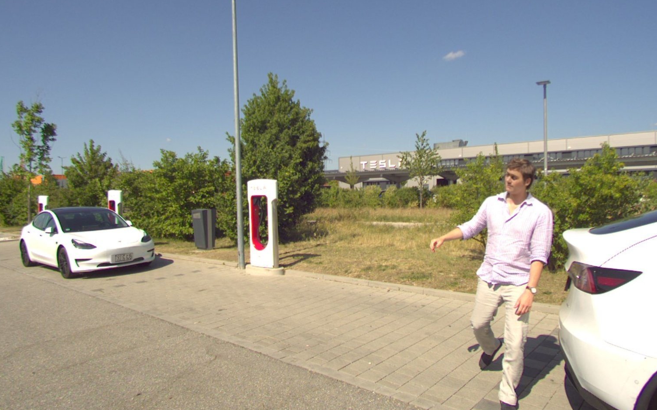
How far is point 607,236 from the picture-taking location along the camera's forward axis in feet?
8.80

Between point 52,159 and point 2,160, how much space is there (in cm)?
6936

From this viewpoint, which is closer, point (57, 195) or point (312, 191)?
point (312, 191)

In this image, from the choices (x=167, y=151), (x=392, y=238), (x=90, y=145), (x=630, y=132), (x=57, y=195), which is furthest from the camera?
(x=630, y=132)

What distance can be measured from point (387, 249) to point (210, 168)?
733 centimetres

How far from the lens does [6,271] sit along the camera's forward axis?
10.1m

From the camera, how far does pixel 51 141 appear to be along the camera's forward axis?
20885 millimetres

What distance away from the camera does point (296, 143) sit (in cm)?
1602

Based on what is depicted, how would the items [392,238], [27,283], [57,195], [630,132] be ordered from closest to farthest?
[27,283], [392,238], [57,195], [630,132]

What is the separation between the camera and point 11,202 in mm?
30010

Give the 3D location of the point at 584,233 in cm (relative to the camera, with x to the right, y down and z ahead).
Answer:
(169, 18, 292)

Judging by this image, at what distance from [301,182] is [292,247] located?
2.37m

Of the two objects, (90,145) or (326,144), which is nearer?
(326,144)

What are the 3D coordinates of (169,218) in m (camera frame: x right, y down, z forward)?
(-5.92, 0.48, 15.99)

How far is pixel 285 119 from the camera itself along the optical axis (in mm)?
15663

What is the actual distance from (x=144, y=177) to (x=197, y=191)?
11.1ft

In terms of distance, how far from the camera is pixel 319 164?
53.3 feet

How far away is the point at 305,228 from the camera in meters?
14.8

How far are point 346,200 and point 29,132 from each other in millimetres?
17037

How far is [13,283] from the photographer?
8347mm

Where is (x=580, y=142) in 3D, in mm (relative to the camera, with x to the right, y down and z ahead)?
(34887, -8402, 60962)

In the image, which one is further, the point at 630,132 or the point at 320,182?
the point at 630,132

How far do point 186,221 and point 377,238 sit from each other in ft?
21.8
